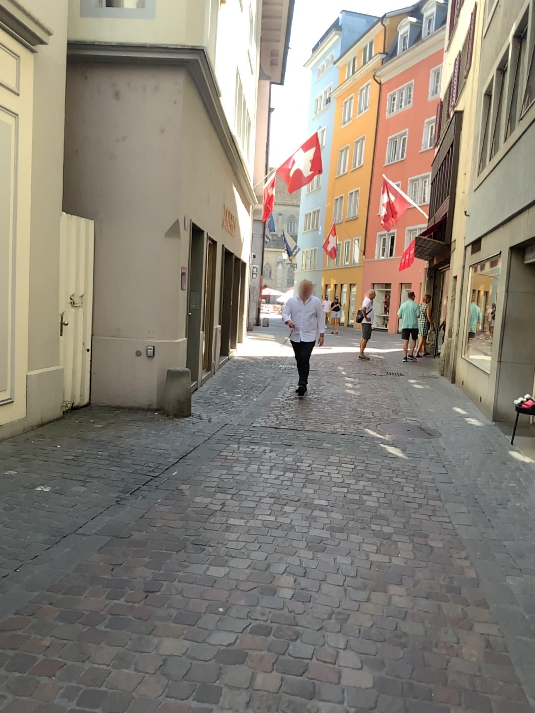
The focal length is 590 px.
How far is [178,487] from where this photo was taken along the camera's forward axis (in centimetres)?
429

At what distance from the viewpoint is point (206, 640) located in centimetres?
239

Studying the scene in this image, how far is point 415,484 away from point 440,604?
6.33 feet

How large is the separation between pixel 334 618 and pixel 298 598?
0.21 metres

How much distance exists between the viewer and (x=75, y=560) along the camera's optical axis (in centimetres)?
308

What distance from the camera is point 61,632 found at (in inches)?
95.0

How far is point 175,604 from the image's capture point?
2.66m

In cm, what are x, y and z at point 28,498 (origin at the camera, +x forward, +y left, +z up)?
(389, 158, -95)

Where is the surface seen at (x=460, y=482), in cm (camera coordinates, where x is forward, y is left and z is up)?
(489, -158, -105)

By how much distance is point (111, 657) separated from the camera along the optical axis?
2258 mm

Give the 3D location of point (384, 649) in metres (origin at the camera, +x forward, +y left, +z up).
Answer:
(2.43, -0.47, -1.21)

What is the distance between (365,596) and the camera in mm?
2863

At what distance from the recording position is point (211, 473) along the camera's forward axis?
15.3 ft

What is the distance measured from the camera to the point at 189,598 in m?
2.72
